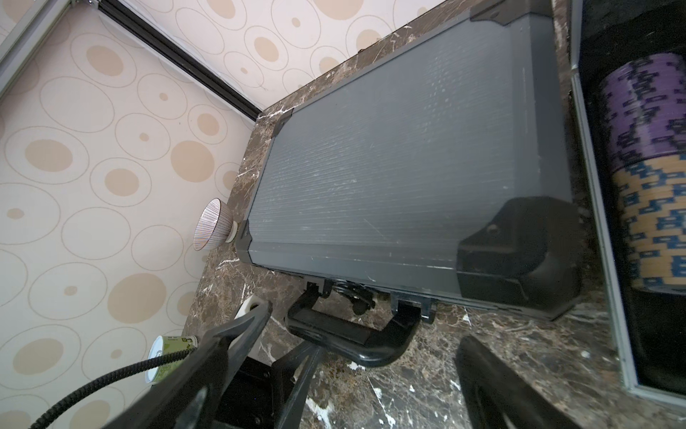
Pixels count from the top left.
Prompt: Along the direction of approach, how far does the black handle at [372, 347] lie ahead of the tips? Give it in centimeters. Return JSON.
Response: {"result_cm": 4.7}

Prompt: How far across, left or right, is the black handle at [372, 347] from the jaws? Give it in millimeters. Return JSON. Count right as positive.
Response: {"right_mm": 21}

